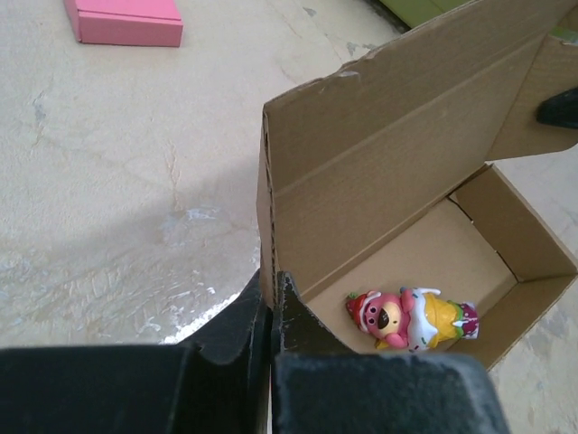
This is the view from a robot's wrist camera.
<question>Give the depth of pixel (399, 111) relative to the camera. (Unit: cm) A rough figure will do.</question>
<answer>14 centimeters</answer>
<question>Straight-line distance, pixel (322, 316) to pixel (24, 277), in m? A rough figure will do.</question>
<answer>0.18 meters</answer>
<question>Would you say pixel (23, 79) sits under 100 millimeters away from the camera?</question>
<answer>no</answer>
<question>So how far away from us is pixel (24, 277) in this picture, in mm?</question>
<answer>197 millimeters</answer>
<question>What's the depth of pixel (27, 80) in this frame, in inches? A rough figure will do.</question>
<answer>10 inches</answer>
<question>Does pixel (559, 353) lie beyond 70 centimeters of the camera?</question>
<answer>no</answer>
